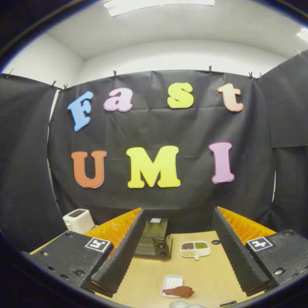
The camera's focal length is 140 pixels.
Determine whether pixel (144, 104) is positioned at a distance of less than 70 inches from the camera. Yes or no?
Yes

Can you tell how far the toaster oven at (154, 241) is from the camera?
18.3 inches

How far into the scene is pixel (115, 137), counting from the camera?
37.6 inches

